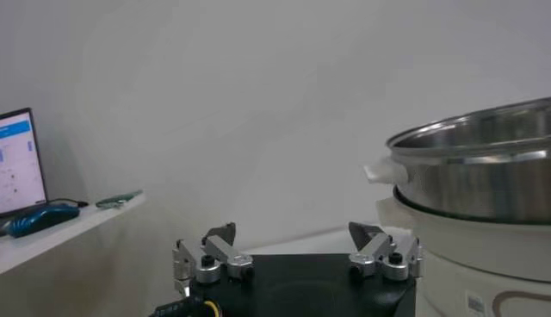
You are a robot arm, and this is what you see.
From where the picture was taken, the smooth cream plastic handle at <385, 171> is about 34.7 cm away.
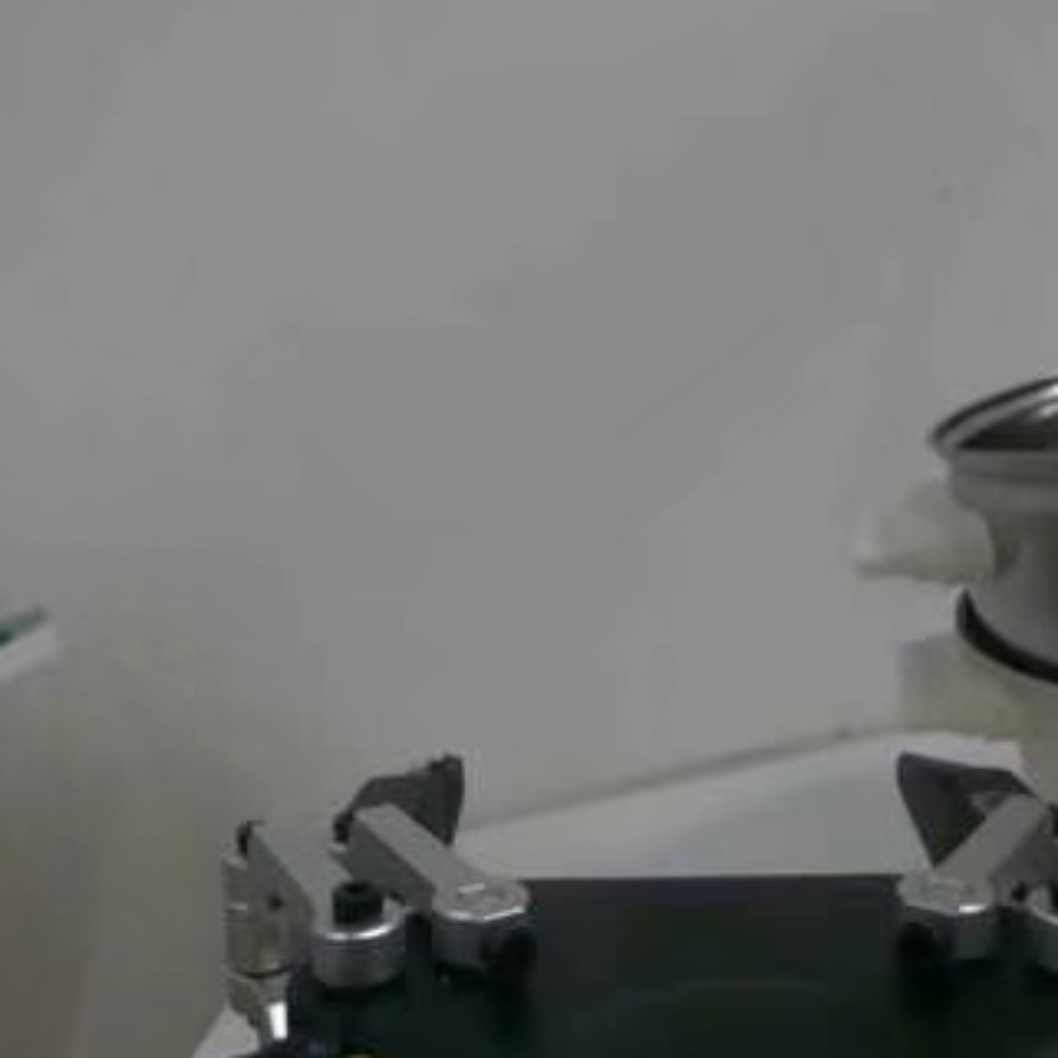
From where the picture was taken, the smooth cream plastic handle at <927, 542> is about 36.9 cm away.
